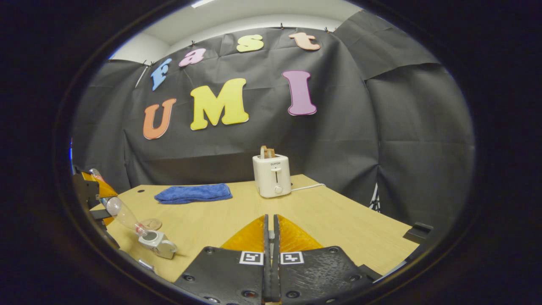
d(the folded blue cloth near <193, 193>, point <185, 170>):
0.293 meters
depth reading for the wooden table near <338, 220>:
0.312 meters
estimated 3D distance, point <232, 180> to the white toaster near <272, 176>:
0.370 meters
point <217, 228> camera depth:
0.330 meters
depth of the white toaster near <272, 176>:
0.510 meters
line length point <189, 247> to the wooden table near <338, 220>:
0.384 meters
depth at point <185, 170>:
0.762 meters
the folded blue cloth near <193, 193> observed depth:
0.556 meters
